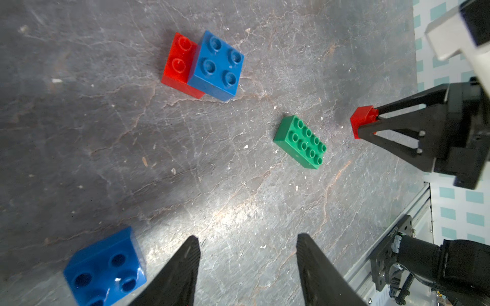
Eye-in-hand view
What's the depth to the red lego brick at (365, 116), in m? 0.220 m
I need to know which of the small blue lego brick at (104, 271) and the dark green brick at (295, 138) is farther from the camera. the dark green brick
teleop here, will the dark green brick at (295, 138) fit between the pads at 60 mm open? yes
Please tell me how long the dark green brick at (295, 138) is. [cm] 6.6 cm
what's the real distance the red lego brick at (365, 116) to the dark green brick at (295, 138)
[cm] 11.0 cm
